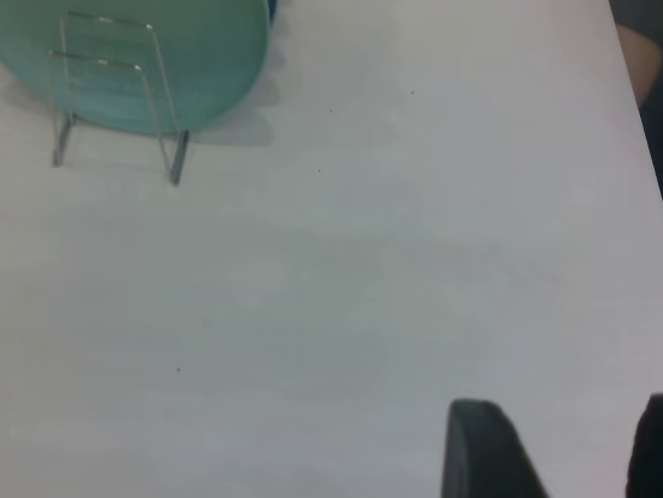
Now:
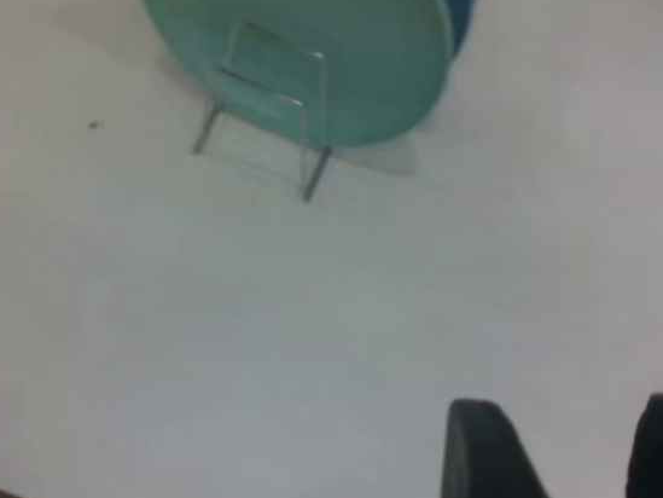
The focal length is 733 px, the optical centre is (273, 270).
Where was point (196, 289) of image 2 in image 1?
[82, 285]
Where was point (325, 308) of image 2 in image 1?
[216, 274]
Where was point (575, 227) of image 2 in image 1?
[427, 155]
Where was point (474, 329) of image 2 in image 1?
[360, 260]
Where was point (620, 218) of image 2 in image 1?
[464, 139]
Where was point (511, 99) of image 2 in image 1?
[342, 64]
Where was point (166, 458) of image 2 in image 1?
[85, 451]
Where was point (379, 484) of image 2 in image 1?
[307, 418]
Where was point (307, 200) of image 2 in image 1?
[175, 184]
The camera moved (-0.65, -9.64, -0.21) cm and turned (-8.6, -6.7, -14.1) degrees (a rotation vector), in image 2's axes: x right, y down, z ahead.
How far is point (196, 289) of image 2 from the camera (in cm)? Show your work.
In image 1: (82, 285)
Lens distortion: small
Corrected for the turn = (82, 285) rotated by (8.6, 6.7, 14.1) degrees = (184, 140)
Disparity in y = 140 - 289 = -149 px
Pixels from centre = 140 - 270 = -130 px
Depth = (focal length * move down - pixels from centre * move ahead) / disparity = (733 * (-9.64) - (-130) * (-0.21)) / (-149) = (-7066.12 - 27.3) / (-149) = -7093.42 / (-149) = 47.6 cm
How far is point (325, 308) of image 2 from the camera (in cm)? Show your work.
In image 1: (216, 274)
Lens distortion: small
Corrected for the turn = (216, 274) rotated by (8.6, 6.7, 14.1) degrees = (315, 161)
Disparity in y = 161 - 308 = -147 px
Pixels from centre = 161 - 270 = -109 px
Depth = (focal length * move down - pixels from centre * move ahead) / disparity = (733 * (-9.64) - (-109) * (-0.21)) / (-147) = (-7066.12 - 22.89) / (-147) = -7089.01 / (-147) = 48.2 cm
